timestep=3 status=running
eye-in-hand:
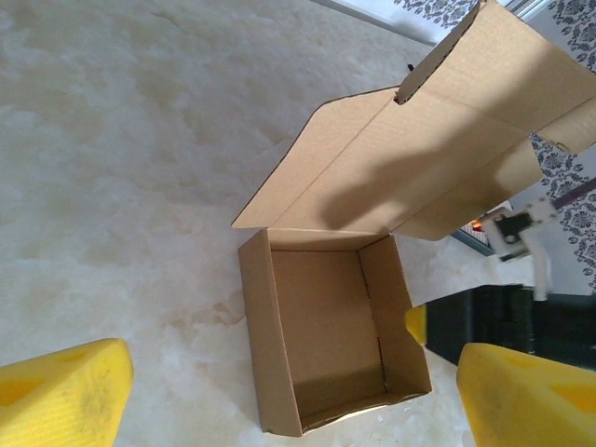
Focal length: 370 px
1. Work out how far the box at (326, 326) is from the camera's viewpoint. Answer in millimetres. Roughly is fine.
351 millimeters
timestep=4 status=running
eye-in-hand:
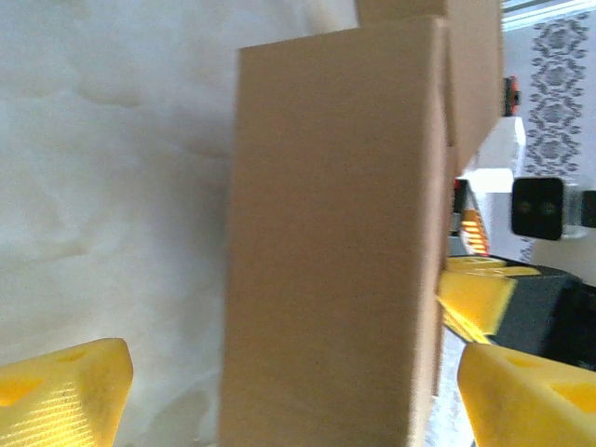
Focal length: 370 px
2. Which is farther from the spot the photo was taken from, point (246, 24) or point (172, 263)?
Point (246, 24)
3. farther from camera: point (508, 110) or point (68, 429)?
Point (508, 110)
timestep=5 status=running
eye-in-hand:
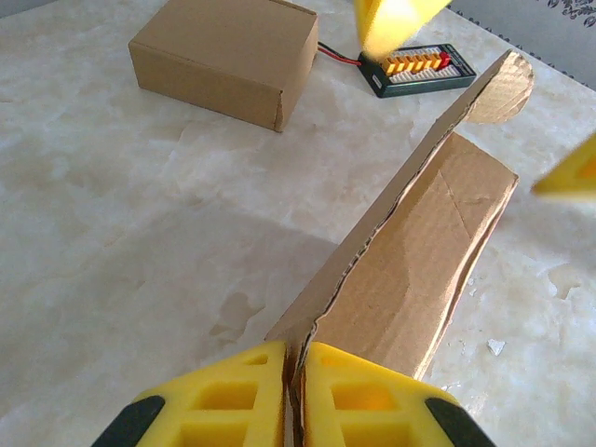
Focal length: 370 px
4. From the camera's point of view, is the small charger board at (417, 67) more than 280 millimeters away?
Yep
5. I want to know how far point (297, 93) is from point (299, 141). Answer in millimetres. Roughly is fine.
61 millimeters
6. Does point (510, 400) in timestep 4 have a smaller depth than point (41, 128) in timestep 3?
Yep
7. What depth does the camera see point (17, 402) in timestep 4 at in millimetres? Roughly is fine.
61 millimeters
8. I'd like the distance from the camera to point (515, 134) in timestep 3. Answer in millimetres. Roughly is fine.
240 millimeters
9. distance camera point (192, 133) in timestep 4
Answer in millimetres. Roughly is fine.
131 millimeters
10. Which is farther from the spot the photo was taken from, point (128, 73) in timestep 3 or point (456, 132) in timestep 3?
Point (128, 73) in timestep 3
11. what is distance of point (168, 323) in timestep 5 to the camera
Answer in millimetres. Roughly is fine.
268 millimeters
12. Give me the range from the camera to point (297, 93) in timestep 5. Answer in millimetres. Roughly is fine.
403 millimeters
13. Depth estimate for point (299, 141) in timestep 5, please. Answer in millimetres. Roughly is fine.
382 millimeters
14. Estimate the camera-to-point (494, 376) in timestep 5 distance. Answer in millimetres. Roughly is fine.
287 millimeters
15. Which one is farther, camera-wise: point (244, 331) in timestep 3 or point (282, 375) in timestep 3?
Point (244, 331) in timestep 3
